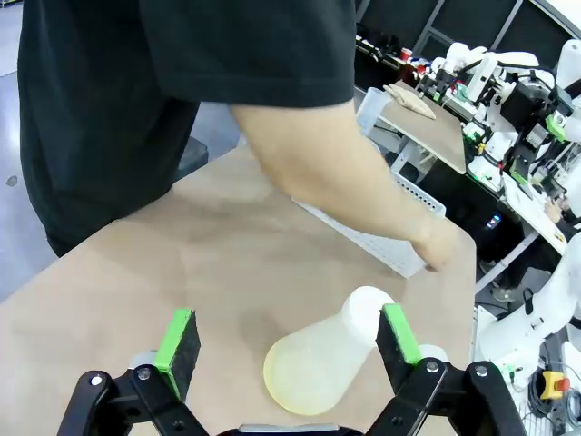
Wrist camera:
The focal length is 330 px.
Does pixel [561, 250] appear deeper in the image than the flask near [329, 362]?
yes
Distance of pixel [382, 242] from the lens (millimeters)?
~591 mm
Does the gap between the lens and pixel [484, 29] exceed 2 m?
yes
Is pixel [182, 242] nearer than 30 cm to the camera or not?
no
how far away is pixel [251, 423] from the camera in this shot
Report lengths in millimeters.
~312 mm
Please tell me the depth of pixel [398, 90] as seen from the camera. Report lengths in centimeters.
~198.9 cm
